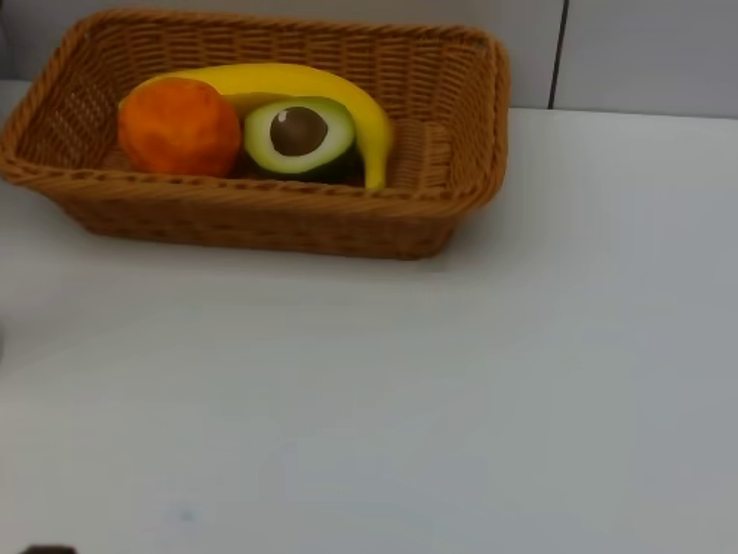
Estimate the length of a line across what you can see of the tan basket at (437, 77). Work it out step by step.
Physical size ≈ 29.9 cm
Edges: (9, 120), (505, 146)
Apparent size = √((505 − 9)² + (146 − 120)²) = 497 px
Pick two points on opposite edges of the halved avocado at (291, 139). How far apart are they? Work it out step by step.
Physical size ≈ 7.3 cm
Edges: (243, 139), (354, 139)
Apparent size = 354 − 243 = 111 px
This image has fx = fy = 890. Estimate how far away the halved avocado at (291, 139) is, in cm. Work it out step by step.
Distance from the camera = focal length × physical size ÷ apparent size = 890 × 7.3 ÷ 111 = 58.5 cm
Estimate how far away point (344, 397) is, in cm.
48.6
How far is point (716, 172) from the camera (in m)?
0.628
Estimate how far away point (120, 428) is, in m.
0.472
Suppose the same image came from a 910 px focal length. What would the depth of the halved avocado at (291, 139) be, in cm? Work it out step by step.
Distance from the camera = focal length × physical size ÷ apparent size = 910 × 7.3 ÷ 111 = 59.8 cm
